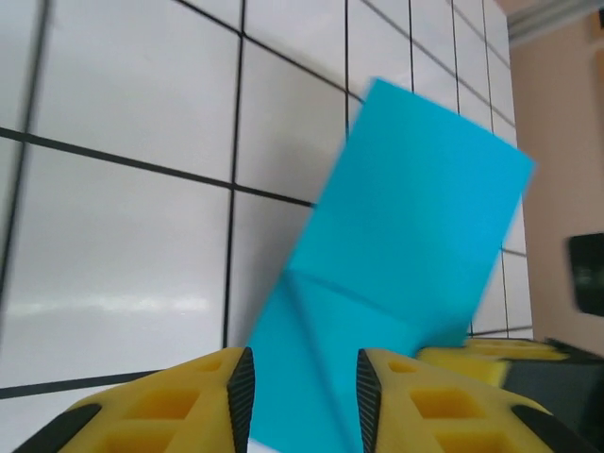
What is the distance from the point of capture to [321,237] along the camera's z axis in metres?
0.181

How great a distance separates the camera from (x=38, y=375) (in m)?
0.146

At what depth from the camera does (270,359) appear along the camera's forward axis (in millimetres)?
190

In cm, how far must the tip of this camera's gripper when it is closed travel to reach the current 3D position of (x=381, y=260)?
9.6

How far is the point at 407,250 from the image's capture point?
179mm

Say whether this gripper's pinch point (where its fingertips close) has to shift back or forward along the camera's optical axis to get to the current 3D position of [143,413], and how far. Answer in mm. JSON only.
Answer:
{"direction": "back", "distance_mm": 26}

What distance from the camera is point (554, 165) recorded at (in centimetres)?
57.3

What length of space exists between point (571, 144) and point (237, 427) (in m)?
0.665

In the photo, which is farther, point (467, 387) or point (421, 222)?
point (421, 222)

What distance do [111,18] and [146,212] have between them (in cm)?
9.7

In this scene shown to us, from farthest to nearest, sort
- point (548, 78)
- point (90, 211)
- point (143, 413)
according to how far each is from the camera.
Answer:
point (548, 78)
point (90, 211)
point (143, 413)

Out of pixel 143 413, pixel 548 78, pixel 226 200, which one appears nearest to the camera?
pixel 143 413

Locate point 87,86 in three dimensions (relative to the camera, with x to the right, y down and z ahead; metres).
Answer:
(-0.098, -0.066, 0.171)

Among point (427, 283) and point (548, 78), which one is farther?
point (548, 78)

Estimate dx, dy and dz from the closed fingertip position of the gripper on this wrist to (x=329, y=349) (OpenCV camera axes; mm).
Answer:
(13, 25, 90)

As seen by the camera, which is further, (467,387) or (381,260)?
(381,260)

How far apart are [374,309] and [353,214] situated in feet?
0.153

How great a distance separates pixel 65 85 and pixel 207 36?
0.088 meters

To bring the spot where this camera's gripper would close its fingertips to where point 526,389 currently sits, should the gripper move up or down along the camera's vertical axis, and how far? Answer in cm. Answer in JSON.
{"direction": "down", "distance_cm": 3.1}

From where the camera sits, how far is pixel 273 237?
0.764 ft

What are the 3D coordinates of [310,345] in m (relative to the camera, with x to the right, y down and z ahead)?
(0.005, 0.058, 0.186)

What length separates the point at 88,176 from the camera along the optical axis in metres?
0.167

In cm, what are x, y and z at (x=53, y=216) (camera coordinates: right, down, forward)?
(-10.4, -0.5, 15.6)

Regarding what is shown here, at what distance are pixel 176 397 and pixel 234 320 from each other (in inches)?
5.45

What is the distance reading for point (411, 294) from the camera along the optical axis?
179 mm

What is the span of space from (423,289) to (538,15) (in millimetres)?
667

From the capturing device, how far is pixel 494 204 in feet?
0.584
